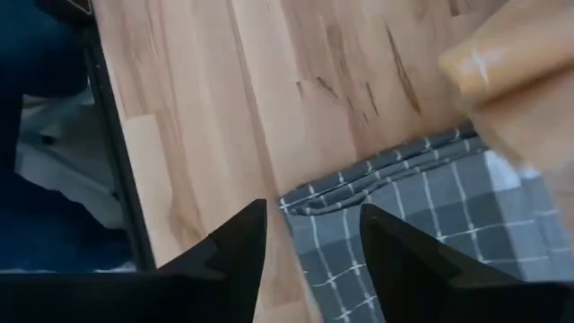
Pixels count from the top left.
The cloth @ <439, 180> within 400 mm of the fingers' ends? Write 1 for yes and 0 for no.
1
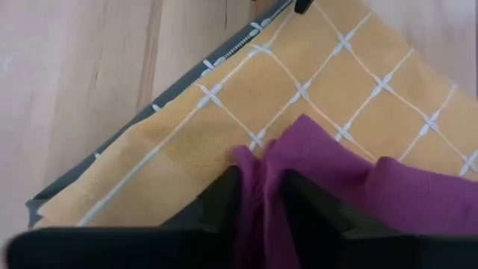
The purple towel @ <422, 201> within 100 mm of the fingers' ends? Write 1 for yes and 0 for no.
1
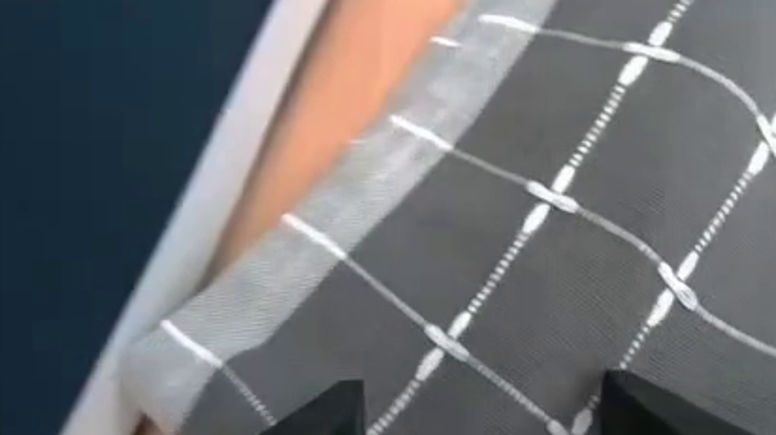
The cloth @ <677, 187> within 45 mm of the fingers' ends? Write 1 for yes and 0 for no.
0
